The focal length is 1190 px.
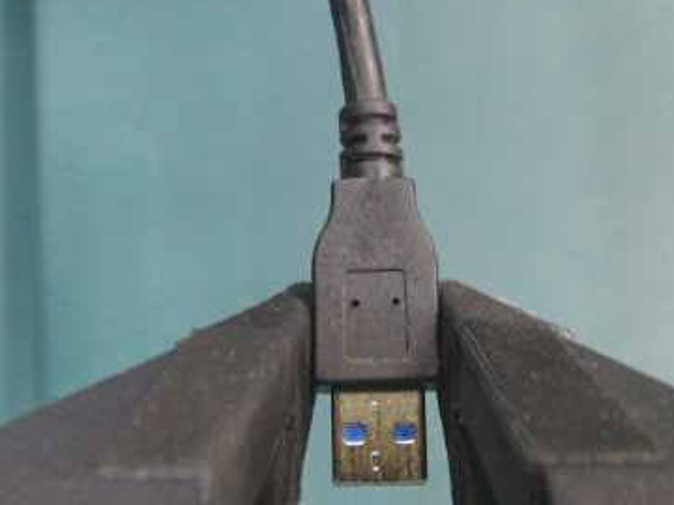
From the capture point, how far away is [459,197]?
0.784ft

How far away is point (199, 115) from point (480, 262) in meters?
0.063

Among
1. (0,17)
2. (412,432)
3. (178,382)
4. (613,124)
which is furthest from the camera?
(613,124)

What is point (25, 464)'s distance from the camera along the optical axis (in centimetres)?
8.9

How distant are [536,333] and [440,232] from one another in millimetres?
118

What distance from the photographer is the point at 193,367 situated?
113mm

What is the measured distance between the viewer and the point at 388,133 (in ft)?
0.469

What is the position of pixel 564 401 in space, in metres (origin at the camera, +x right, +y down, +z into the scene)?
(0.019, 0.012, 0.100)

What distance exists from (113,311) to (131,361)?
1.0cm

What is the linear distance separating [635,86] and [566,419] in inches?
6.54

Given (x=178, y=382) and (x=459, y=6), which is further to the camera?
(x=459, y=6)

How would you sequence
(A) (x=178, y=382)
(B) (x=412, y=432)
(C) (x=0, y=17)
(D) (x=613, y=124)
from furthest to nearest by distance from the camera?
(D) (x=613, y=124) > (C) (x=0, y=17) > (B) (x=412, y=432) > (A) (x=178, y=382)

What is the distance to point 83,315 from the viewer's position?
0.730 ft

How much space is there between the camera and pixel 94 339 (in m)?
0.223

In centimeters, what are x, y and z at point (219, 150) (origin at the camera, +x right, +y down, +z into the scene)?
(-2.2, -2.0, 22.9)

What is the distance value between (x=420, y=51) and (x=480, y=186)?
0.029 metres

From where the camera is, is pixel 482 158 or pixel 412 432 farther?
pixel 482 158

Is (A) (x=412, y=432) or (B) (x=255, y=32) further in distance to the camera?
(B) (x=255, y=32)

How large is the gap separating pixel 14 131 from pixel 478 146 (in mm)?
90

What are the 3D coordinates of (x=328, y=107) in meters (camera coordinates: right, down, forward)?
(-0.002, -0.028, 0.234)

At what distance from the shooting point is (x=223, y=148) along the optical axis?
9.03 inches

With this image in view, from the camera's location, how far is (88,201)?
0.224m

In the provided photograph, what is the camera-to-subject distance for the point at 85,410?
104 mm
